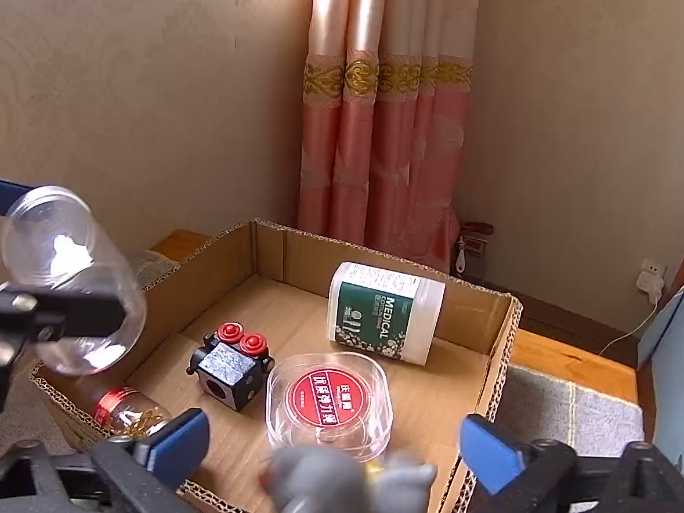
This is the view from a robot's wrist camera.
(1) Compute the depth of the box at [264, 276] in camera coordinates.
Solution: 0.428 m
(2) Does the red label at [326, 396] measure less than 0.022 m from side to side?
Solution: No
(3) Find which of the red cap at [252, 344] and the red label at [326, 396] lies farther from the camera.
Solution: The red cap
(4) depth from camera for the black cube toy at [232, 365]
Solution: 0.287 m
